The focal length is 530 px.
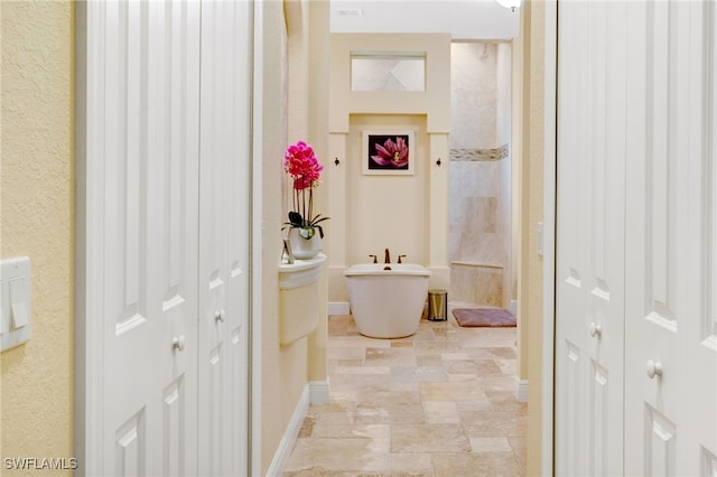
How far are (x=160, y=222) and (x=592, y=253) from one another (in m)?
1.12

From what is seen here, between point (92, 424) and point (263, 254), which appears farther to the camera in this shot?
point (263, 254)

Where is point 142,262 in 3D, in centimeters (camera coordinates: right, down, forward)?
(-43, 5, 105)

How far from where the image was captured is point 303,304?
8.36ft

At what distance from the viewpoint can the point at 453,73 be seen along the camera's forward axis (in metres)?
6.64

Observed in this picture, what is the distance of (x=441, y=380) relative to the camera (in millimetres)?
3650

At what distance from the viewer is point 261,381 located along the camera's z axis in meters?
1.96

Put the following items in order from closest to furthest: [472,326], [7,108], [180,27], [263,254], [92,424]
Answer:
[7,108] → [92,424] → [180,27] → [263,254] → [472,326]

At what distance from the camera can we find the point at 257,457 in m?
1.92

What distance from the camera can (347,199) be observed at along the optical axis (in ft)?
19.5

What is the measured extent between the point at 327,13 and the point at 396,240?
3.15 m

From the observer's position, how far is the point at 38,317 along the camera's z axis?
0.74m

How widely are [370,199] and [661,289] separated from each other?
4.93 meters

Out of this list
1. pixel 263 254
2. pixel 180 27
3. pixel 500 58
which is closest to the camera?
pixel 180 27

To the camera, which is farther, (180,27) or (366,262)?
(366,262)

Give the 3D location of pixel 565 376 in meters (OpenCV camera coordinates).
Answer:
(0.66, 0.45, 1.69)

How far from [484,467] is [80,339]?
204 cm

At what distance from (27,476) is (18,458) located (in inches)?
1.4

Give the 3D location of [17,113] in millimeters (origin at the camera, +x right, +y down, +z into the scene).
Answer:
(-443, -162, 683)

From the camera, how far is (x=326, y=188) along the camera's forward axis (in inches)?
126

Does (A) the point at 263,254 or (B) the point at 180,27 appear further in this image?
(A) the point at 263,254

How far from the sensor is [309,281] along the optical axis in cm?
266

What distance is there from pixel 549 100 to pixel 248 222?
1.12 meters
